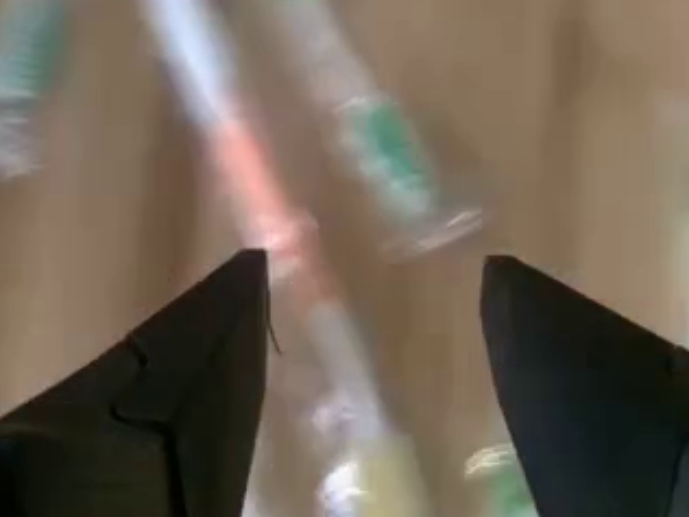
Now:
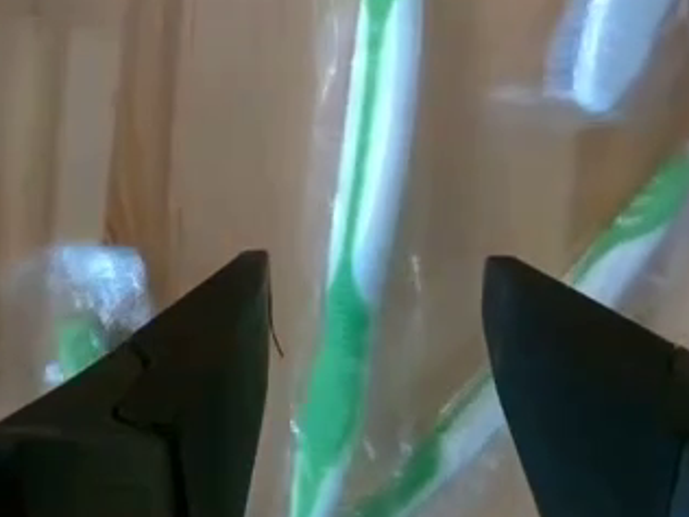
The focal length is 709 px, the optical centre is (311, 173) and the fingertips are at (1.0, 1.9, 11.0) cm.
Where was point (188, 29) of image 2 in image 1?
[589, 263]
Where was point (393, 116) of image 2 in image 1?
out of view
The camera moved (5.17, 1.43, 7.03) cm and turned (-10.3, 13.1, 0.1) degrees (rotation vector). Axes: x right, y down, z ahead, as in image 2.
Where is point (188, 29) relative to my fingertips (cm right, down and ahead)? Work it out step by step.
In image 1: (589, 263)
Lens distortion: small
With the camera's turn undone = (589, 263) rotated by (10.3, -13.1, -0.1) degrees = (413, 133)
Parallax in x = 413 - 188 = 225 px
Pixels from centre = 413 - 311 = 102 px
Depth = (focal length * move right - pixels from centre * move ahead) / parallax = (709 * 5.17 - 102 * 7.03) / 225 = (3665.53 - 717.06) / 225 = 2948.47 / 225 = 13.1 cm
Right of the camera = (x - centre x) * depth / focal length = (188 - 311) * 13.1 / 709 = -2.3 cm
Down from the camera = (y - centre y) * depth / focal length = (29 - 173) * 13.1 / 709 = -2.7 cm
Offset = (right, down, depth) - fingertips = (-2.3, -2.7, 13.1) - (1.0, 1.9, 11.0) = (-3.3, -4.6, 2.1) cm
Is that point where the fingertips would close? no
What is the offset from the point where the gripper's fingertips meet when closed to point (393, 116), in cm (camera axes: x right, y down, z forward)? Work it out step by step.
In image 1: out of view, so can't triangulate
Depth by eye ≈ 13.0 cm
Right of the camera = (x - centre x) * depth / focal length = (393 - 311) * 13.0 / 709 = 1.5 cm
Down from the camera = (y - centre y) * depth / focal length = (116 - 173) * 13.0 / 709 = -1.0 cm
Offset = (right, down, depth) - fingertips = (1.5, -1.0, 13.0) - (1.0, 1.9, 11.0) = (0.5, -2.9, 2.0) cm
Is that point where the fingertips would close? no
